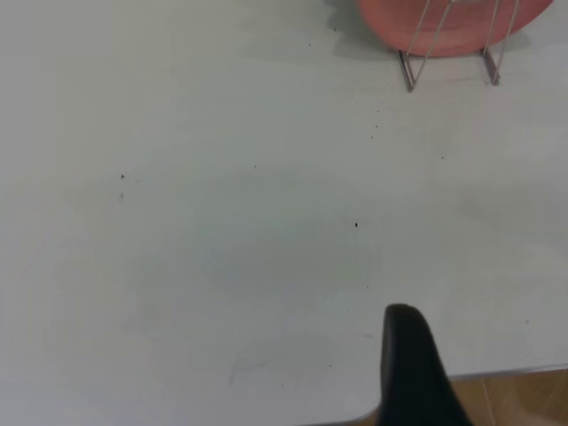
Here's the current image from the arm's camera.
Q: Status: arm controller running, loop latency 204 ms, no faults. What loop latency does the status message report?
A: 204 ms
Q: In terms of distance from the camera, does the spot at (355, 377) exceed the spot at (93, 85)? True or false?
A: false
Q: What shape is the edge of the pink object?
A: Rounded
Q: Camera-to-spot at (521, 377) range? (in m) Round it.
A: About 0.42 m.
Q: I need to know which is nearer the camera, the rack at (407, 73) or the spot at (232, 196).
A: The spot at (232, 196) is nearer.
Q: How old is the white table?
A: I can't tell the table's age from a photo.
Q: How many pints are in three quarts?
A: Six pints
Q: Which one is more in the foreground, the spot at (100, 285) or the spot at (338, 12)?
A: That would be the spot at (100, 285).
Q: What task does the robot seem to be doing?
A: Possibly racking a plate
